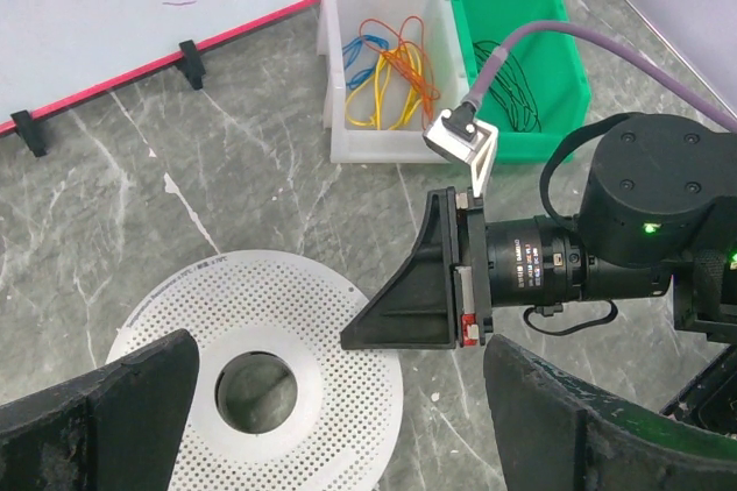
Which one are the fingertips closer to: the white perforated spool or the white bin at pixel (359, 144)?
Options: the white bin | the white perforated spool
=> the white perforated spool
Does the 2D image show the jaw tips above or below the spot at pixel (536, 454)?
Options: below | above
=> above
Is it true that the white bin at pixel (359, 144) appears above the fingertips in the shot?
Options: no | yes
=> yes
